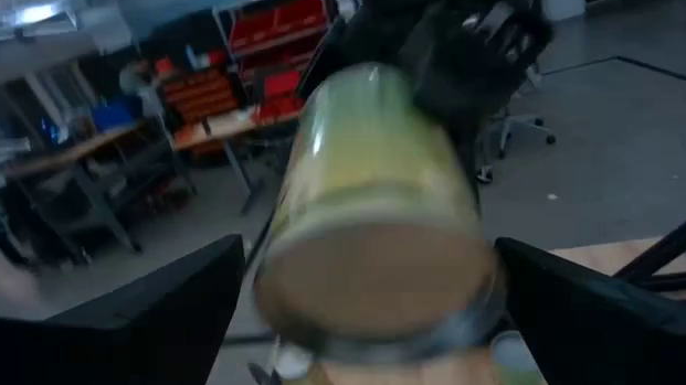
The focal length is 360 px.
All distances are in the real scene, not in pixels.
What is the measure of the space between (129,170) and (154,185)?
444 millimetres

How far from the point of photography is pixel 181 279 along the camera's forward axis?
0.074m

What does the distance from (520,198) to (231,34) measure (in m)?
3.094

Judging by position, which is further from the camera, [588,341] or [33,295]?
[33,295]

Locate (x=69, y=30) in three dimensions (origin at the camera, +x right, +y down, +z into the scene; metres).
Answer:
(-3.193, -1.894, 4.152)

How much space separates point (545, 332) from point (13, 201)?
443.8 centimetres

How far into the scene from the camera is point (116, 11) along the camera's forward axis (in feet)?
13.707

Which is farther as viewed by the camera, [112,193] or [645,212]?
[112,193]

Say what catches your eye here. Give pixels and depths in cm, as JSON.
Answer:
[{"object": "can", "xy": [375, 213], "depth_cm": 8.5}]

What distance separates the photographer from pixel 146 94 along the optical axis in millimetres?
3563

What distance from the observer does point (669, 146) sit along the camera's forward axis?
235.8cm

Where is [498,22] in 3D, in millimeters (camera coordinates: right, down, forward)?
(75, -81, 170)

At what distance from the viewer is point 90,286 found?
3016 millimetres

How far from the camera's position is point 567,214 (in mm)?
2079

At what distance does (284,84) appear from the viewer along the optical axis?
9.584 ft

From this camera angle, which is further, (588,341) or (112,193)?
(112,193)

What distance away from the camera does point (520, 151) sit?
285.4 cm

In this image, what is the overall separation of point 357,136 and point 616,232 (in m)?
2.270
